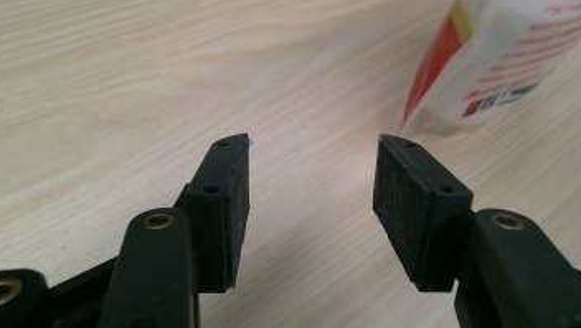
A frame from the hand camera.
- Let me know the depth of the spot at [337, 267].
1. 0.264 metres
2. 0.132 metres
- 2.
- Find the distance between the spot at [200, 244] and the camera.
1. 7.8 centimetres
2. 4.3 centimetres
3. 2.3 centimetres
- 1.
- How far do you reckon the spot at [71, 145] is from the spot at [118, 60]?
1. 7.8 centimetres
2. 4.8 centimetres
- 2.
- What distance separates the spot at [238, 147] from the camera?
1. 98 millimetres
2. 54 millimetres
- 1.
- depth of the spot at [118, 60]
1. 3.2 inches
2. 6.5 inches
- 2.
